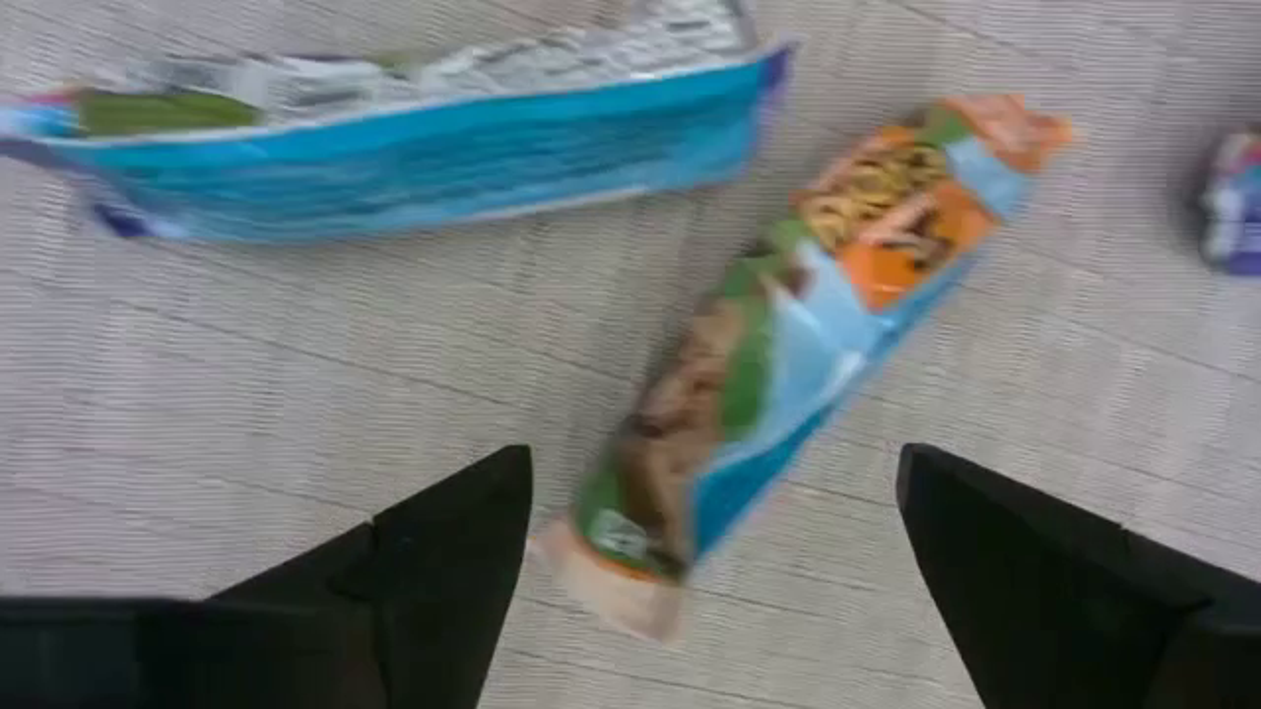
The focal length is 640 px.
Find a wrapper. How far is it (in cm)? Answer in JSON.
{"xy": [838, 282], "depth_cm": 14.6}
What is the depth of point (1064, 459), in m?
0.192
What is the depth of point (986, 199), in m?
0.149
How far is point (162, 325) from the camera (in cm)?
14.1
